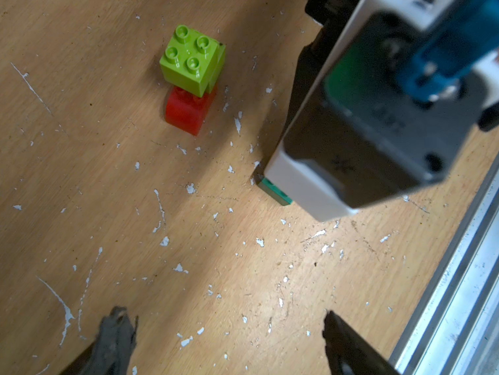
how much further does the gripper need to advance to be level with the red plastic brick @ x=187, y=107
Report lengths in cm. The approach-axis offset between the TCP and the red plastic brick @ x=187, y=107 is 14.2 cm.
Quick one: fingertip distance to the lime green brick @ x=193, y=58, in cm? The straight-line distance between the gripper tips and the lime green brick @ x=193, y=58 is 15.4 cm.
How far across, left or right, is the red plastic brick @ x=187, y=107 from the jaws, in cm? The side offset from the fingertips to the red plastic brick @ x=187, y=107 works out to 3.2 cm to the left.
In the wrist cam view, is the red plastic brick @ x=187, y=107 up or down from where the gripper points, and by how much, in cm? In the tool frame, the red plastic brick @ x=187, y=107's up/down displacement from the approach line is 6.8 cm up.
